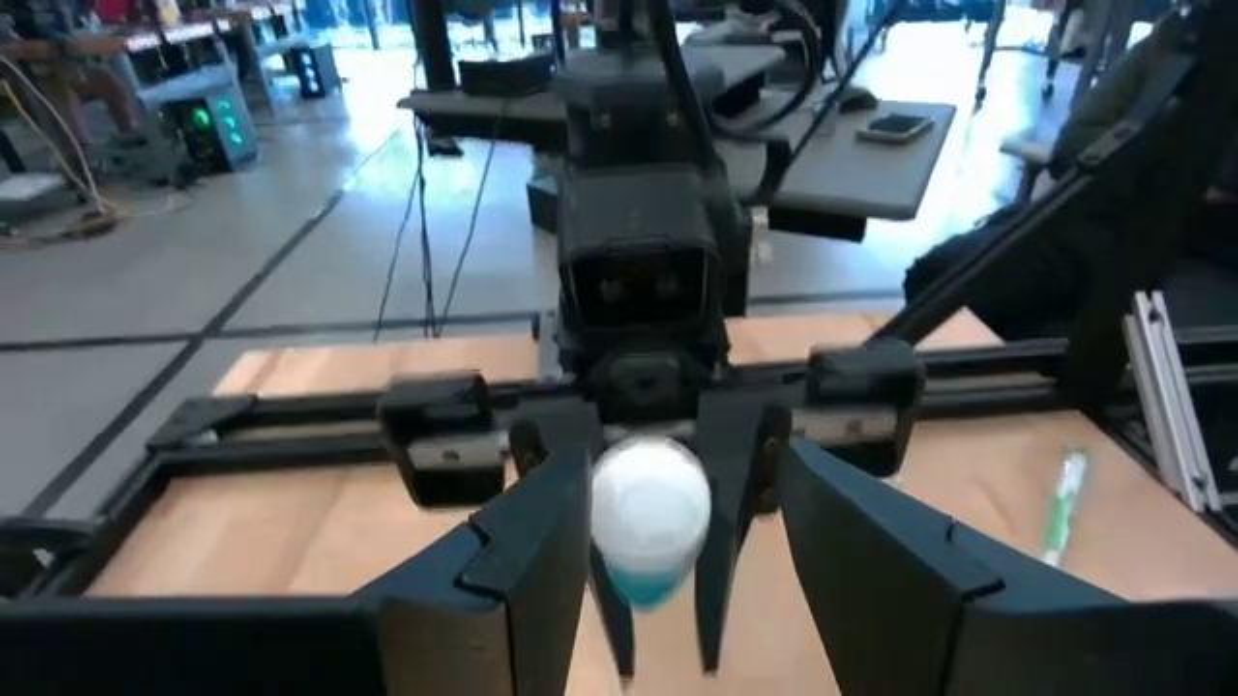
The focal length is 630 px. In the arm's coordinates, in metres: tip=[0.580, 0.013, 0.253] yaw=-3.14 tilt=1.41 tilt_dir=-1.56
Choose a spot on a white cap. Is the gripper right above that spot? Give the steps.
White cap: pixel (648, 497)
Spot straight below the gripper: (682, 495)
Error right in the image ~ -0.006 m
Error up in the image ~ 0.000 m
Image right, in the arm's axes = (cos(yaw), sin(yaw)) = (cos(-3.14), sin(-3.14)) = (-1.000, -0.002)
Image up, in the arm's axes = (-sin(yaw), cos(yaw)) = (0.002, -1.000)
Move = error right * image right + error up * image up = -0.006 * (-1.000, -0.002) + 0.000 * (0.002, -1.000) = (0.006, 0.000) m
New position = tip + move = (0.580, 0.013) + (0.006, 0.000) = (0.586, 0.013) m
Distance to move = sqrt(0.006**2 + 0.000**2) = 0.006 m
Lined up (within 0.02 m)? 0.006 < 0.02, so yes
